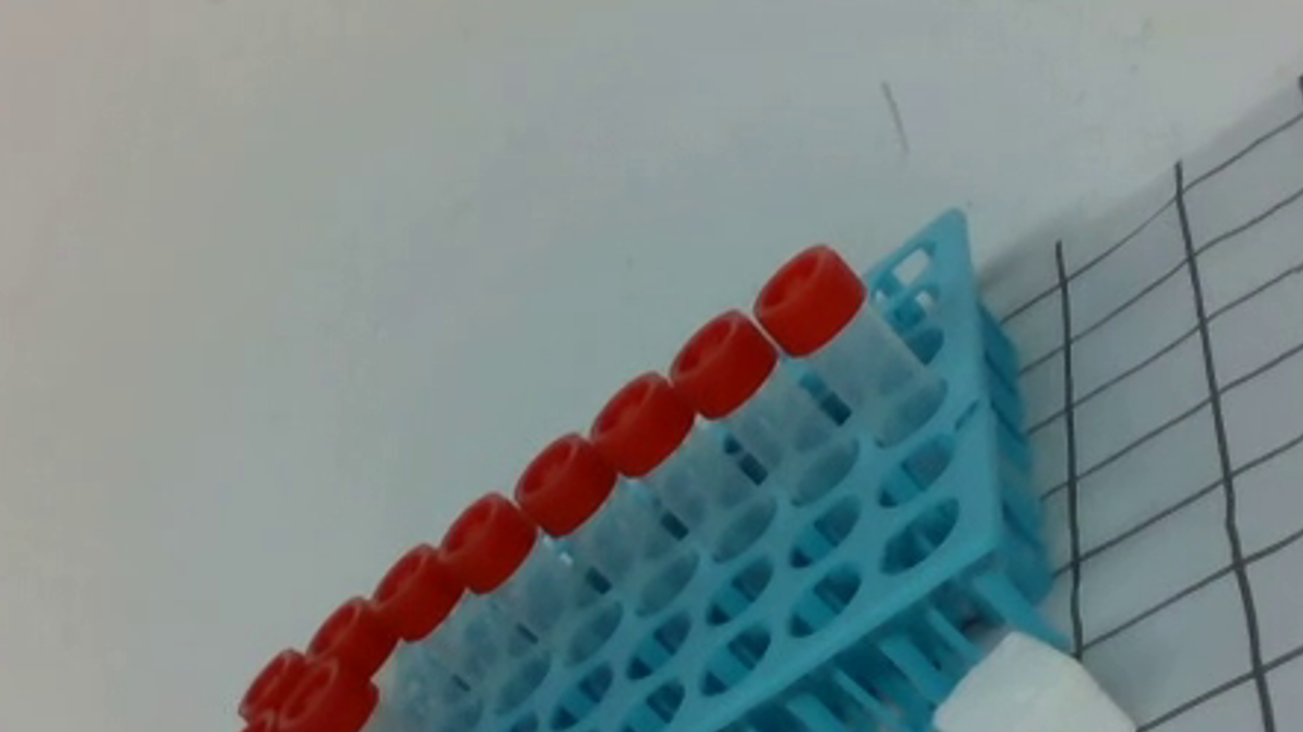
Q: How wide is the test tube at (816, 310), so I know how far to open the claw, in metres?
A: 0.022
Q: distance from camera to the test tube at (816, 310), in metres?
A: 0.460
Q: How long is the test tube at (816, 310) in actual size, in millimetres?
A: 57
